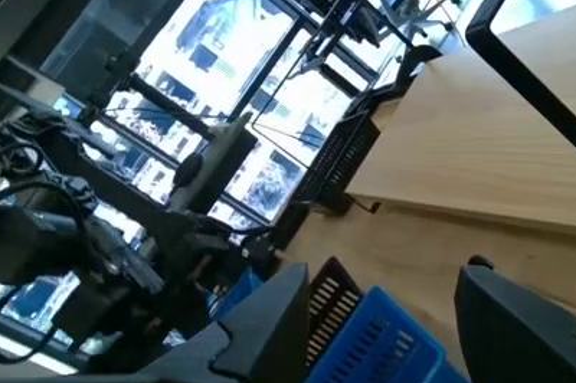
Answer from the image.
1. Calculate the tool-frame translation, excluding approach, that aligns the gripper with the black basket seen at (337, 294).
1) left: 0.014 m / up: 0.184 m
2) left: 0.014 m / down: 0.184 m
2)
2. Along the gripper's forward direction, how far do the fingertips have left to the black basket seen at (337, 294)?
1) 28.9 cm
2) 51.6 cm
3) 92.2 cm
1)
